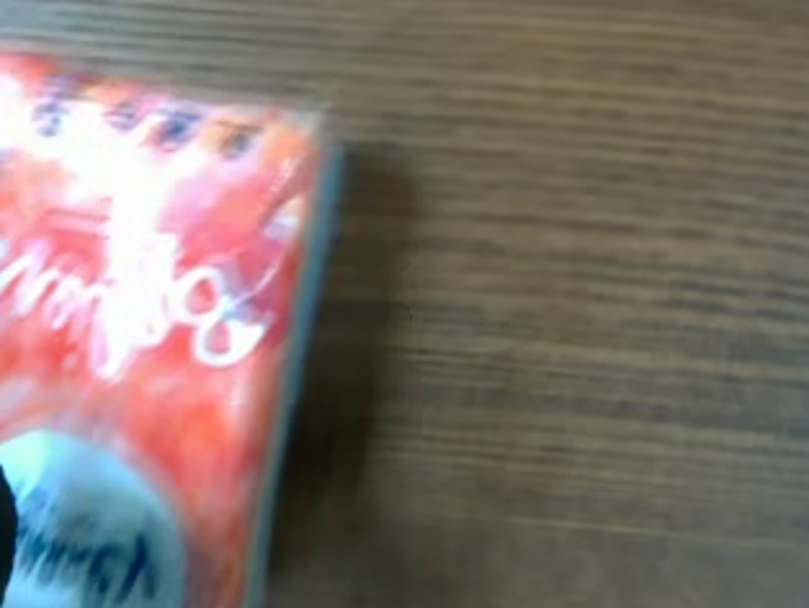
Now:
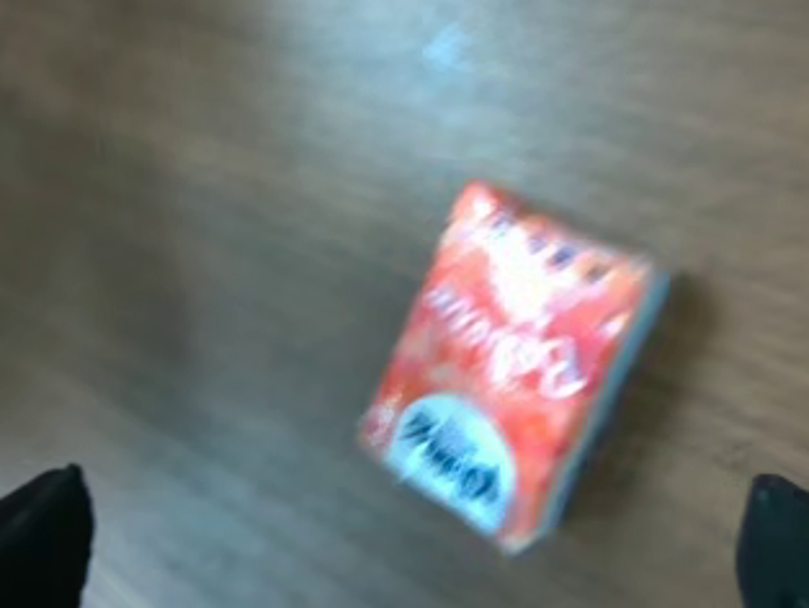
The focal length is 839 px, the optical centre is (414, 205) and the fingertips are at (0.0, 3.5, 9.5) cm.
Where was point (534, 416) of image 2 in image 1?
[196, 407]
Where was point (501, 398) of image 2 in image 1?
[130, 394]
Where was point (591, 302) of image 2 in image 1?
[243, 186]
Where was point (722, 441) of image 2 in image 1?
[468, 366]
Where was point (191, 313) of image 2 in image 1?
out of view
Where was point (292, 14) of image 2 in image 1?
out of view
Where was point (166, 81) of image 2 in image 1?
out of view
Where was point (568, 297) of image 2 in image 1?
[202, 189]
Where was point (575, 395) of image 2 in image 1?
[257, 348]
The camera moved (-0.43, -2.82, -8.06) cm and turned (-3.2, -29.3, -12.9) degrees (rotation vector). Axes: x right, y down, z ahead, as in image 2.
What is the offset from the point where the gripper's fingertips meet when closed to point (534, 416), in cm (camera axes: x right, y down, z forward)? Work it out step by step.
In image 1: (196, 407)
Lens distortion: small
Without the rotation = (196, 407) rotated by (3.2, 29.3, 12.9) degrees = (597, 352)
Parallax in y = 352 - 416 = -64 px
Pixels from centre = 352 - 205 = 147 px
Depth = (focal length × move down - pixels from centre × move ahead) / parallax = (839 × (-2.82) - 147 × (-8.06)) / (-64) = (-2365.98 - (-1184.82)) / (-64) = -1181.16 / (-64) = 18.5 cm
Right of the camera = (x - centre x) × depth / focal length = (534 - 414) × 18.5 / 839 = 2.6 cm
Down from the camera = (y - centre y) × depth / focal length = (416 - 205) × 18.5 / 839 = 4.7 cm
From the fingertips = (right, down, depth) - fingertips = (2.6, 4.7, 18.5) - (0.0, 3.5, 9.5) = (2.6, 1.2, 9.0) cm
If I closed now, would that point be between the fingertips? no
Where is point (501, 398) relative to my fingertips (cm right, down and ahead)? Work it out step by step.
In image 1: (130, 394)
Lens distortion: small
Without the rotation = (130, 394) rotated by (3.2, 29.3, 12.9) degrees = (540, 320)
Parallax in y = 320 - 398 = -78 px
Pixels from centre = 320 - 205 = 115 px
Depth = (focal length × move down - pixels from centre × move ahead) / parallax = (839 × (-2.82) - 115 × (-8.06)) / (-78) = (-2365.98 - (-926.9)) / (-78) = -1439.08 / (-78) = 18.4 cm
Right of the camera = (x - centre x) × depth / focal length = (501 - 414) × 18.4 / 839 = 1.9 cm
Down from the camera = (y - centre y) × depth / focal length = (398 - 205) × 18.4 / 839 = 4.2 cm
From the fingertips = (right, down, depth) - fingertips = (1.9, 4.2, 18.4) - (0.0, 3.5, 9.5) = (1.9, 0.7, 8.9) cm
If I closed now, would that point be between the fingertips? no
